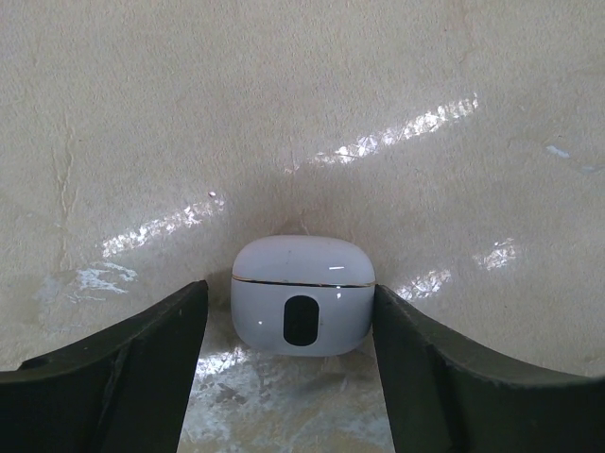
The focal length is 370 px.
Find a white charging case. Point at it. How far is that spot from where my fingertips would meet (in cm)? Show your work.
Where the fingertips would meet: at (288, 290), depth: about 14.8 cm
White charging case: at (301, 288), depth: about 12.8 cm
Ahead = object depth - fingertip depth = 12.8 - 14.8 = -2.0 cm
Right of the fingertips: about 0.6 cm
Down from the fingertips: about -0.4 cm
Straight-line distance = sqrt(ahead^2 + right^2 + down^2) = sqrt((-2.0)^2 + 0.6^2 + (-0.4)^2) = 2.1 cm
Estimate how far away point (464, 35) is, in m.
0.141
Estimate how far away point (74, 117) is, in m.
0.146
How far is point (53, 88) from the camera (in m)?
0.145
